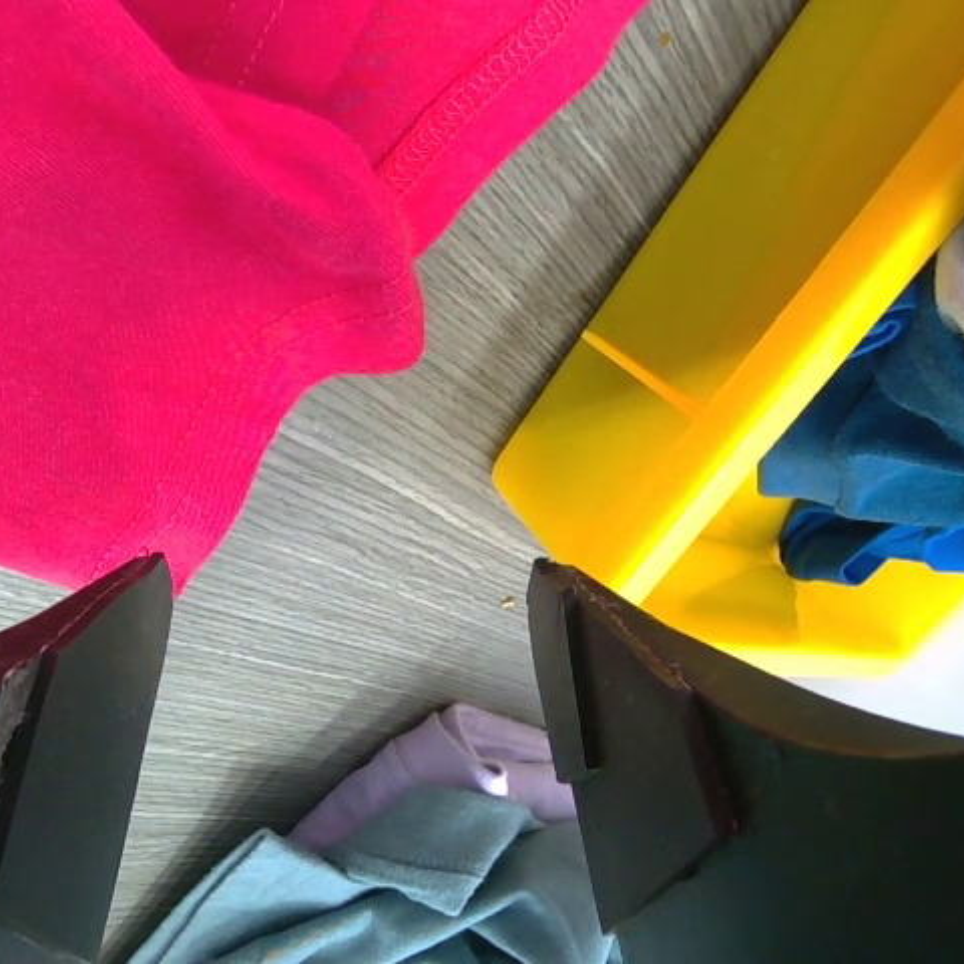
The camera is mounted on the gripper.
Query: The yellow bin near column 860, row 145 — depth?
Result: That's 153 mm.
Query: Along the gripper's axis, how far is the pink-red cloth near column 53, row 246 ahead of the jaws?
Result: Around 32 mm forward.
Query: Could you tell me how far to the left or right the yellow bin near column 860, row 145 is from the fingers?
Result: Should be 100 mm to the right.
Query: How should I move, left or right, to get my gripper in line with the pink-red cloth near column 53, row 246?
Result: Going by the photo, left.
